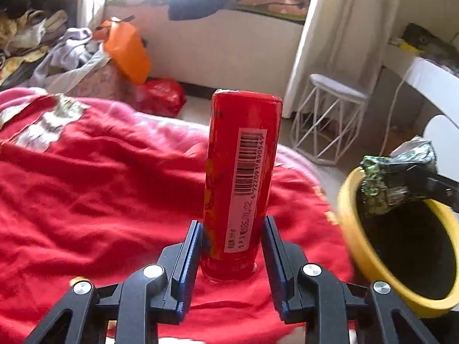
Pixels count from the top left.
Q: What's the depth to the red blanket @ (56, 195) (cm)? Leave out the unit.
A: 21.7
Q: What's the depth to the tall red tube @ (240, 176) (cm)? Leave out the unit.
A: 9.2
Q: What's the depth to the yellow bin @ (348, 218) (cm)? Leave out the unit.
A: 24.7
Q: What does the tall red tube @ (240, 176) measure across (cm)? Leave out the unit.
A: 2.7
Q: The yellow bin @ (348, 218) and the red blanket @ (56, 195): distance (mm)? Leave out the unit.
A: 338
